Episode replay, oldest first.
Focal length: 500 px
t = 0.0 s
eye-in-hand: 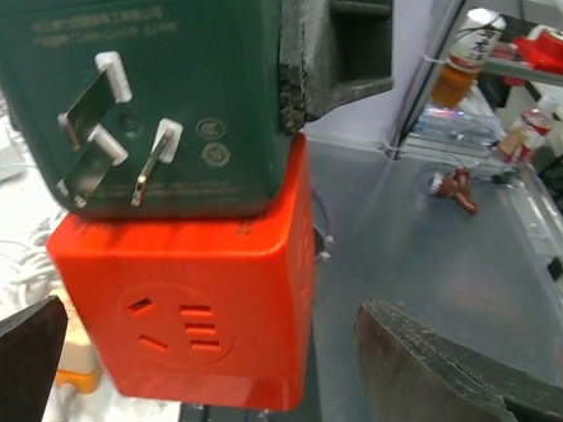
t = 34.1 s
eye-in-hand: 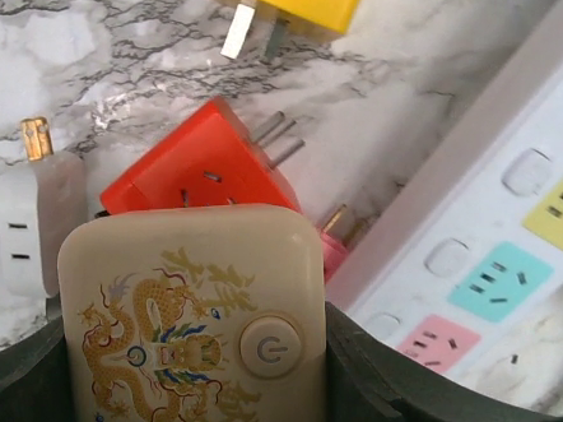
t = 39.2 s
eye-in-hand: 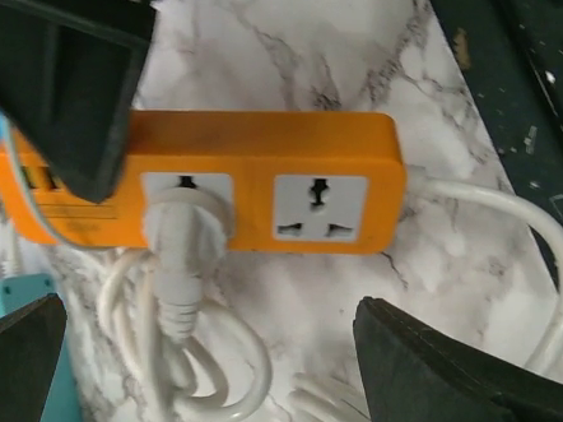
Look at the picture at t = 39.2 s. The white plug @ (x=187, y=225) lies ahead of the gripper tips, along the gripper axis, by 4.0 centimetres.
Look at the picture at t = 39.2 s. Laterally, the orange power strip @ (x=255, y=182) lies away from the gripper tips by 1.5 centimetres right.
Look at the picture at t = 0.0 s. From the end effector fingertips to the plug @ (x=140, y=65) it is 7.9 centimetres.
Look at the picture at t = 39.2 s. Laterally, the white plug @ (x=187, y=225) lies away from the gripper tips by 1.0 centimetres left.
